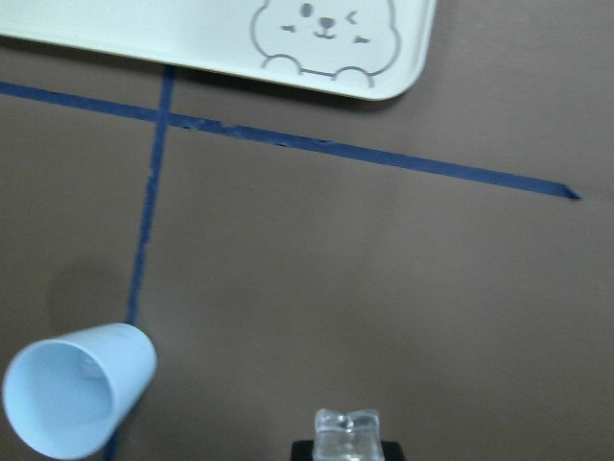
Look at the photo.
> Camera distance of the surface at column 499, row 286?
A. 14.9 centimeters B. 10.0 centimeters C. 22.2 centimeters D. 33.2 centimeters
D. 33.2 centimeters
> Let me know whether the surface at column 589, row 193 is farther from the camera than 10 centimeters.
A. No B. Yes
B. Yes
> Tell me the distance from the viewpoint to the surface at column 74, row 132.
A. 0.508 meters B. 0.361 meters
B. 0.361 meters
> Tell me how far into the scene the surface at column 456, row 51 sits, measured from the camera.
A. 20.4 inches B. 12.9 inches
B. 12.9 inches
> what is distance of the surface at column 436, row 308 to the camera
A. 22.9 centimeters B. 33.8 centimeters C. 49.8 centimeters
B. 33.8 centimeters
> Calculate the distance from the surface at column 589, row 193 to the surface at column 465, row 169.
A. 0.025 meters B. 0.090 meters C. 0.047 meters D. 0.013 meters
B. 0.090 meters
